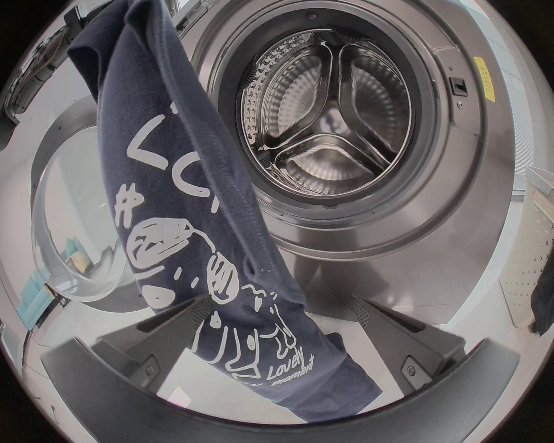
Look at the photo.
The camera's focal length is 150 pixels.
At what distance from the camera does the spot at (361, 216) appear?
18.6 cm
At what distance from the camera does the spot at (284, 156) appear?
50.1 cm
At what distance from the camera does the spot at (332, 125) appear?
36.8 cm
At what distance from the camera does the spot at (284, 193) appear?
28.9 cm
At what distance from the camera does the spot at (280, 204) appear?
24.9 cm
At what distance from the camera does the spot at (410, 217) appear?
15.3 cm
